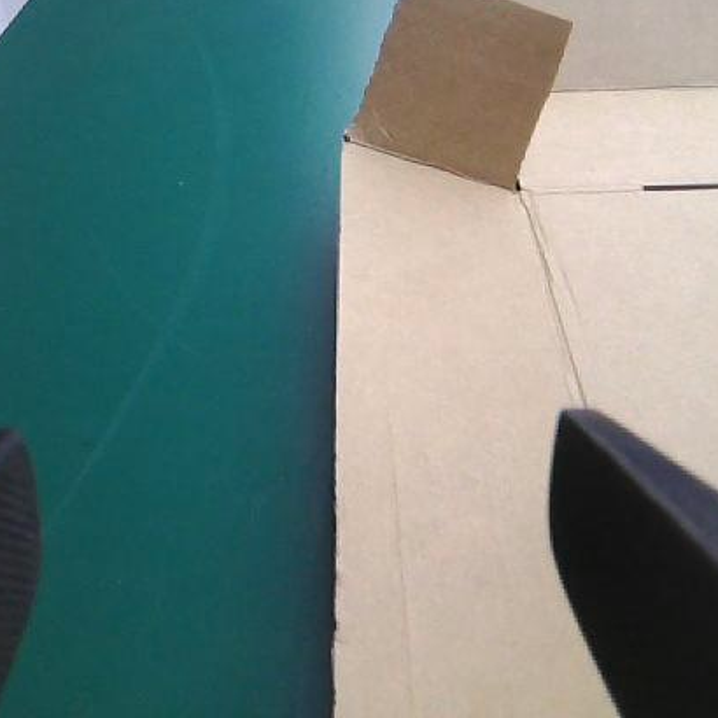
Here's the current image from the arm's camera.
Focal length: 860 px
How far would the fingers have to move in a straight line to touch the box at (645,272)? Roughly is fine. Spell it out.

Three hundred seventeen millimetres.

